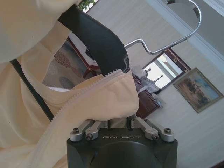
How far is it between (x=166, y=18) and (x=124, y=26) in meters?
1.054

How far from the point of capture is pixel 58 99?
18.0cm

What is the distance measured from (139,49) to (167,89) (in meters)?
1.209

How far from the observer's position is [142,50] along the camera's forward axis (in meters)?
3.456

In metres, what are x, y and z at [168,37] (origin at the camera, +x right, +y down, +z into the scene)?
(1.403, -1.134, 3.281)

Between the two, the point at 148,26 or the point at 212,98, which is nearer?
the point at 212,98

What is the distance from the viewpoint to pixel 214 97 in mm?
2881

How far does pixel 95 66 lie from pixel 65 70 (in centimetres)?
68.1

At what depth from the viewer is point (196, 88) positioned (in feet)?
9.852

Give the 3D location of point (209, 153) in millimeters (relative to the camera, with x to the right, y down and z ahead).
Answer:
(2087, 1441, 2855)

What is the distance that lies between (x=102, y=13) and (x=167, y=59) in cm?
224.9

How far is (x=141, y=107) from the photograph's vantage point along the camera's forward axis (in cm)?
286.1

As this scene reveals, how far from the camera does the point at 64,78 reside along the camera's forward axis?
2351mm

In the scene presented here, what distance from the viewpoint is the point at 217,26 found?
93.17 inches

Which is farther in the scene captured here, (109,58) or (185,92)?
(185,92)

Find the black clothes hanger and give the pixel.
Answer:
[101, 42]

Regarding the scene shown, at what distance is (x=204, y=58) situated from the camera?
9.828 feet

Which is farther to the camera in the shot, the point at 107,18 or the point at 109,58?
the point at 107,18
